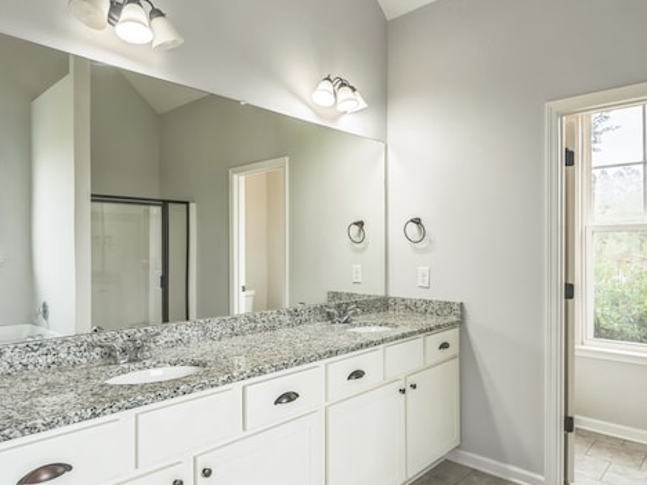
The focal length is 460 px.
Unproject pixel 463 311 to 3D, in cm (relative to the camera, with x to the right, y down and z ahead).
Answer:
(81, 40, 264)

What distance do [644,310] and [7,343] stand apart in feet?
11.5

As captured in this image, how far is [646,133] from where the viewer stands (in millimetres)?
2938

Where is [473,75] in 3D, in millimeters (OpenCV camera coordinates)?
(855, -950, 2602)

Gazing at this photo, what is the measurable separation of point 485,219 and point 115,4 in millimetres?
1989

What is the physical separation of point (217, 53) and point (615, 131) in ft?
8.65

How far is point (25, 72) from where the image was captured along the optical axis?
5.21 feet

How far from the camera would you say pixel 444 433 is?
254cm

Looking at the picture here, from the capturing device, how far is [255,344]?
1.98m

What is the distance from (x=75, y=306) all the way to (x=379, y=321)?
4.97 ft

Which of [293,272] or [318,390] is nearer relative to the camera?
[318,390]

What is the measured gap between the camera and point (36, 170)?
5.34 ft

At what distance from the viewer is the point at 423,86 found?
111 inches

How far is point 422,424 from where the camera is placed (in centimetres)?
237

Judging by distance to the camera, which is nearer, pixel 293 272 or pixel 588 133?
pixel 293 272

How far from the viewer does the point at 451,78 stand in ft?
8.84

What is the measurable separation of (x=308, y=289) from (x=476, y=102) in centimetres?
141

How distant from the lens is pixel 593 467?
260 centimetres

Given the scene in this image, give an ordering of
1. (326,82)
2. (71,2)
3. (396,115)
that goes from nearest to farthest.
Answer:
(71,2) < (326,82) < (396,115)

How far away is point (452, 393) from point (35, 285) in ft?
6.92

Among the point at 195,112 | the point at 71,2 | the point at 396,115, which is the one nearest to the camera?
the point at 71,2

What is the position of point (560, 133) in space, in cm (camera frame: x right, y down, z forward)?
(121, -55, 231)

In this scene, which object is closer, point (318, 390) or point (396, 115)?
point (318, 390)
